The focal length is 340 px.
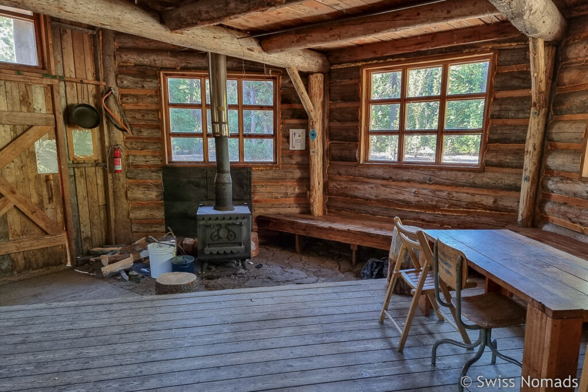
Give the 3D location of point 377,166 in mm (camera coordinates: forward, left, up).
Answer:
(5805, -1433, 512)

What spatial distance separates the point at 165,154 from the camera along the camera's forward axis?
6102 mm

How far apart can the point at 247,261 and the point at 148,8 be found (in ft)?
12.7

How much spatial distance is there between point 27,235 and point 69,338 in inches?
128

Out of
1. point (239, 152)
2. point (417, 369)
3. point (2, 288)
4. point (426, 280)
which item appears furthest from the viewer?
point (239, 152)

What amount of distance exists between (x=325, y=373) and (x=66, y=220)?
501 centimetres

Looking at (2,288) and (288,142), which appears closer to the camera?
(2,288)

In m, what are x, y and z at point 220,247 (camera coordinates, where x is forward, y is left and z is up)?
(5.09, 1.10, -0.77)

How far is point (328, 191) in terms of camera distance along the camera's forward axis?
6.45m

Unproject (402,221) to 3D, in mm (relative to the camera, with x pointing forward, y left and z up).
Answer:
(5715, -1828, -427)

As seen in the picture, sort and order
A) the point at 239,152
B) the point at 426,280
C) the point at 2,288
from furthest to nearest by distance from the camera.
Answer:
1. the point at 239,152
2. the point at 2,288
3. the point at 426,280

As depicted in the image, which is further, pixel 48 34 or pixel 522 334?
pixel 48 34

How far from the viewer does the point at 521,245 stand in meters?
2.66

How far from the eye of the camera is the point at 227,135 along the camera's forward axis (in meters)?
5.19

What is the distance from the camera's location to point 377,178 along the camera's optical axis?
19.2 feet

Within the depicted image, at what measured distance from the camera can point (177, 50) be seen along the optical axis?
19.1 feet

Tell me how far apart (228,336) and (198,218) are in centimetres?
241

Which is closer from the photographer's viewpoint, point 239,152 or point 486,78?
point 486,78

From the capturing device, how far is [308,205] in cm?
664

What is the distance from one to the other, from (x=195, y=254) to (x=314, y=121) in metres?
3.12

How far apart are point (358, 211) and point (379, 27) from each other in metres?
3.09

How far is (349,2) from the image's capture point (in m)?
3.90

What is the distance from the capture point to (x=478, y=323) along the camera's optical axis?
2.10 metres
